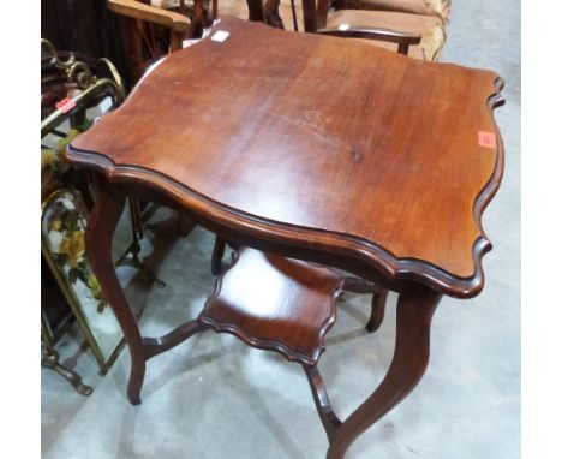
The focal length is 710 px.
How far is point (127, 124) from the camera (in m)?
0.987
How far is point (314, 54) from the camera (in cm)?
119.8
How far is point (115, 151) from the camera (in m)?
0.939
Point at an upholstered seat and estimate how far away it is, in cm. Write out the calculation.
Location: (398, 23)
Endpoints: (328, 15), (444, 41)
Span in pixels = √((444 − 328)² + (41 − 15)²) = 119 px
Physical span ≈ 33.0 cm
Depth = focal length × physical span ÷ span in pixels = 710 × 33.0 ÷ 119 = 196.9 cm
